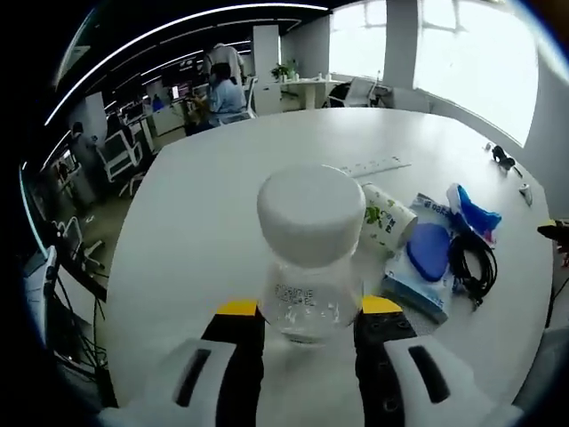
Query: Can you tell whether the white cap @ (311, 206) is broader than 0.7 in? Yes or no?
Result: yes
